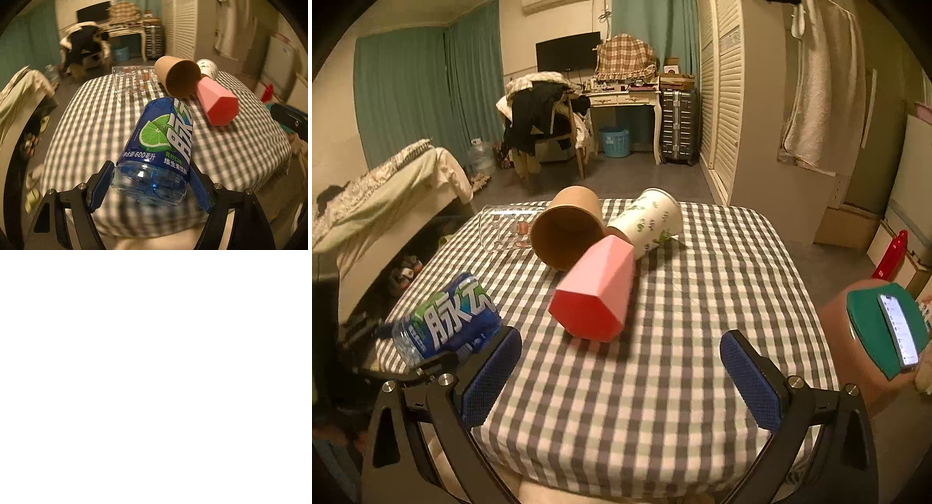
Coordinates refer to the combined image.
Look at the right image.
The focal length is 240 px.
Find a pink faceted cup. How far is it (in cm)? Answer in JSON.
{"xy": [597, 291], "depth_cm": 17.7}
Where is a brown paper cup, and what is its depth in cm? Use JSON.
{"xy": [566, 229], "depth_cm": 30.3}
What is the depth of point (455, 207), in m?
1.406
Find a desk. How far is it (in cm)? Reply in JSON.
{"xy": [622, 97], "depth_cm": 172.8}
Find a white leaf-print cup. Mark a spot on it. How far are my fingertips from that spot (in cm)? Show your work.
Where the fingertips would meet: at (623, 325), depth ≈ 12.9 cm
White leaf-print cup: at (647, 221), depth ≈ 26.7 cm
Ahead = object depth - fingertip depth = 26.7 - 12.9 = 13.8 cm
Right of the fingertips ≈ 2.8 cm
Down from the fingertips ≈ -8.0 cm
Straight-line distance = √(ahead² + right² + down²) = √(13.8² + 2.8² + (-8.0)²) = 16.2 cm
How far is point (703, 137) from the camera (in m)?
1.914
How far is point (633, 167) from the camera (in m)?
2.057
